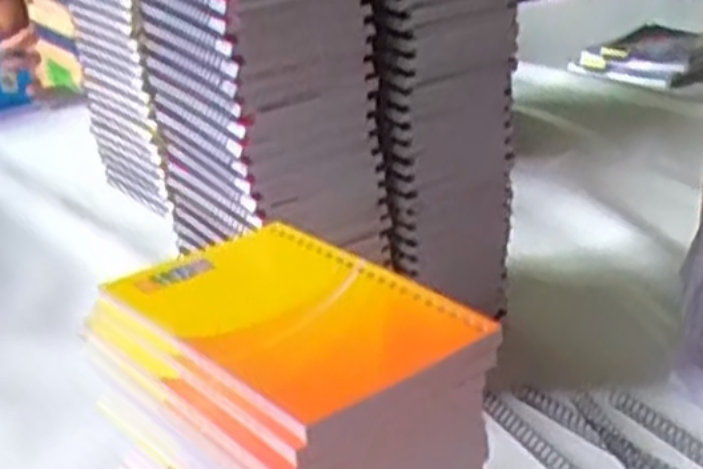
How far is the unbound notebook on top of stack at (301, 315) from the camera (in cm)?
33.9
